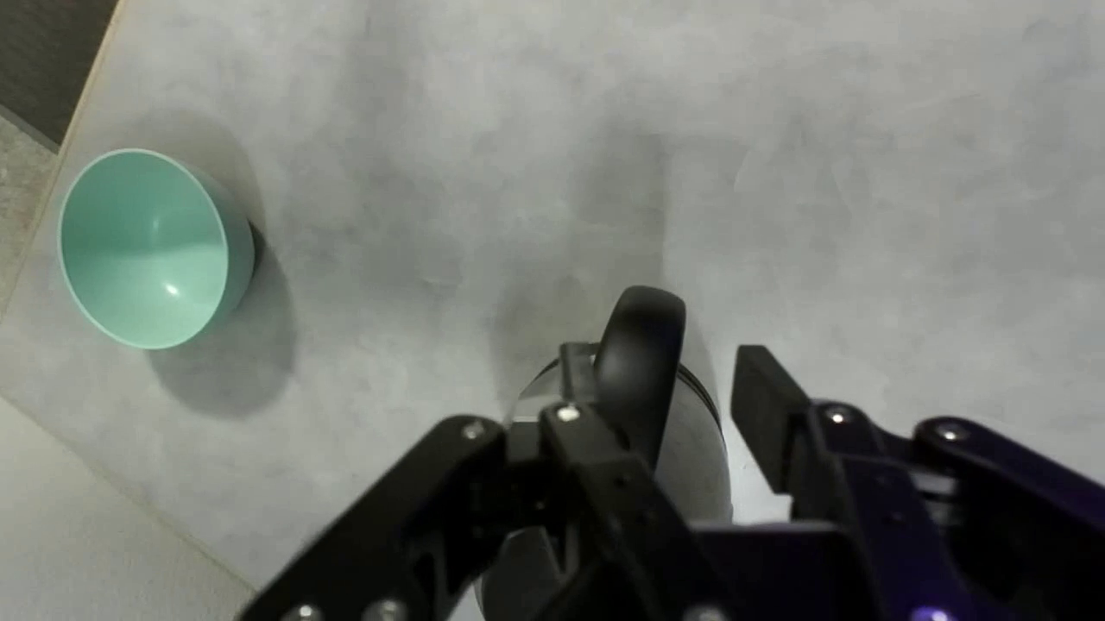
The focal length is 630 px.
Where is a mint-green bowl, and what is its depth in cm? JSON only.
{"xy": [142, 232], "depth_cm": 54.3}
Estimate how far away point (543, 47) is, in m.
0.468
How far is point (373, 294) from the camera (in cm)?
52.6
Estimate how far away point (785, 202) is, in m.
0.449
